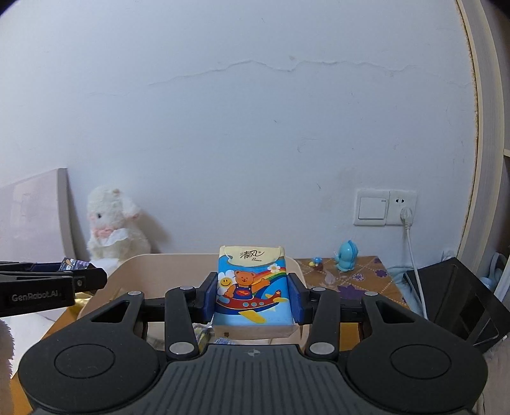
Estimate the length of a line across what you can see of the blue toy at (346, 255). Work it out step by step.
Real size ≈ 4.6 cm
Endpoints: (336, 253), (356, 258)
Size in pixels = √((356 - 336)² + (258 - 253)²) = 21 px
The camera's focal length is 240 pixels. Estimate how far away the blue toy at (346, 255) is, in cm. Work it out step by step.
Depth = focal length · real size / size in pixels = 240 · 4.6 / 21 = 52.6 cm
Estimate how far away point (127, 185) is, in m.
0.544
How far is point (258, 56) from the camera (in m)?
0.414
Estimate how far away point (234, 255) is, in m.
0.144
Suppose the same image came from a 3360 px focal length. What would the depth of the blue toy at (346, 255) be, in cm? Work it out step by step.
Depth = focal length · real size / size in pixels = 3360 · 4.6 / 21 = 736.0 cm
